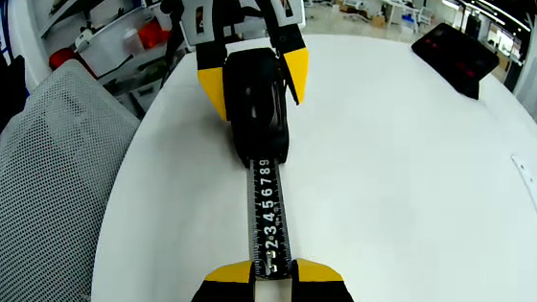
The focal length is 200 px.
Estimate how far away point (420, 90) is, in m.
0.249
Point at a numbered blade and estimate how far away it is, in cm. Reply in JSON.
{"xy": [269, 247], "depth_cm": 12.1}
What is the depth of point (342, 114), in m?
0.219
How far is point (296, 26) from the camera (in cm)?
13.8
